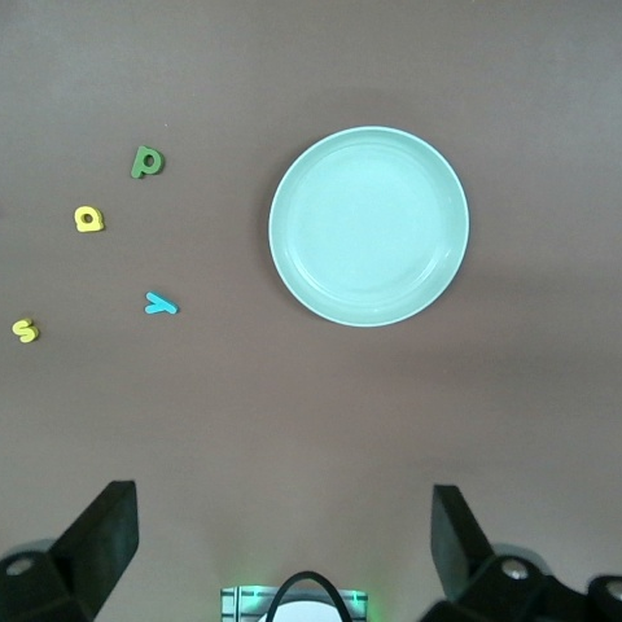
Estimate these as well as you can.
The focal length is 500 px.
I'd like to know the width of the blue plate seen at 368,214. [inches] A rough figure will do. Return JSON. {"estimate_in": 8}
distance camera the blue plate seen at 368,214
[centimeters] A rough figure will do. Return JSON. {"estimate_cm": 51}
